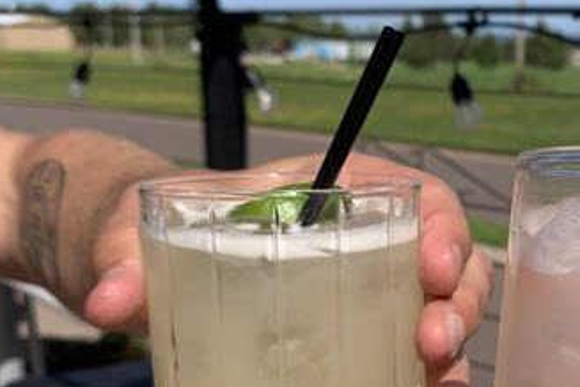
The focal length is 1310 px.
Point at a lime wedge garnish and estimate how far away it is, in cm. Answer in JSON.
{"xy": [290, 205], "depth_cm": 34.5}
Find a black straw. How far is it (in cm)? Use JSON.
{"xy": [352, 121], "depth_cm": 35.6}
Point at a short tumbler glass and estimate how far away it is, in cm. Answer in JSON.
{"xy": [284, 325], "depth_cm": 35.2}
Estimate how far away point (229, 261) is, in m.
0.348
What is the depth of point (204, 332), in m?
0.358
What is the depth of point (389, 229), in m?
0.366
